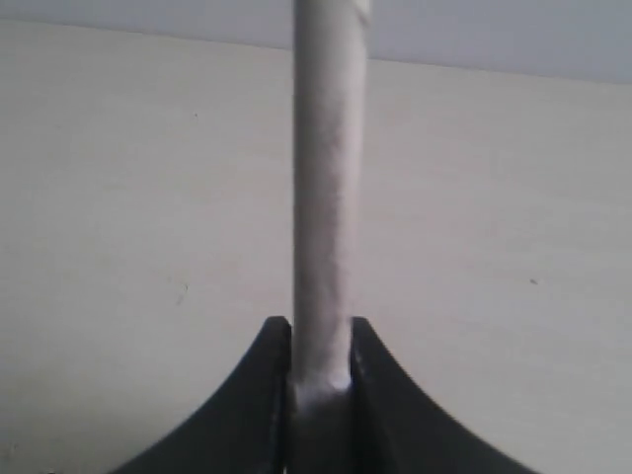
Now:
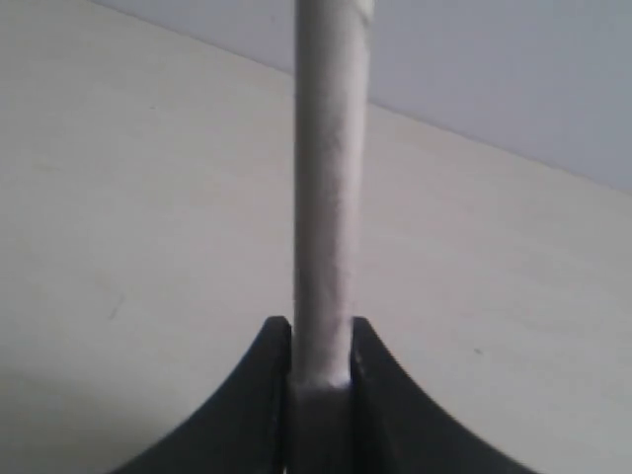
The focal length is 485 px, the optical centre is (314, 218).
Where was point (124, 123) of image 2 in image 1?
[171, 134]
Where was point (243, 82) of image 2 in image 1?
[272, 72]
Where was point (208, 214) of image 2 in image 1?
[255, 198]
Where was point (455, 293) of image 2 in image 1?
[509, 228]
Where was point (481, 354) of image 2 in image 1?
[542, 282]
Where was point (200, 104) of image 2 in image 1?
[235, 101]
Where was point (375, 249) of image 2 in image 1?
[420, 201]
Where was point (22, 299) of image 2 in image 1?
[107, 297]
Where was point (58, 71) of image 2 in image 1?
[109, 101]
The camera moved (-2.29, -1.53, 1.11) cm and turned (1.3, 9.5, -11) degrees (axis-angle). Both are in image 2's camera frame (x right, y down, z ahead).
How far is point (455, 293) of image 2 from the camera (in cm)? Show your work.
Match in image 1: (509, 228)
Lens distortion: small
Without the rotation = (509, 228) rotated by (-1.3, -9.5, 11) degrees = (415, 266)
Shift in x = 415 - 455 = -40 px
Pixels from centre = 415 - 314 = 101 px
Depth = (focal length * move right - pixels from centre * move ahead) / shift = (485 * (-2.29) - 101 * 1.11) / (-40) = (-1110.65 - 112.11) / (-40) = -1222.76 / (-40) = 30.6 cm
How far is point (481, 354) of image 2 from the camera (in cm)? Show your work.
Match in image 1: (542, 282)
Lens distortion: small
Without the rotation = (542, 282) rotated by (-1.3, -9.5, 11) degrees = (435, 322)
Shift in x = 435 - 481 = -46 px
Pixels from centre = 435 - 314 = 121 px
Depth = (focal length * move right - pixels from centre * move ahead) / shift = (485 * (-2.29) - 121 * 1.11) / (-46) = (-1110.65 - 134.31) / (-46) = -1244.96 / (-46) = 27.1 cm
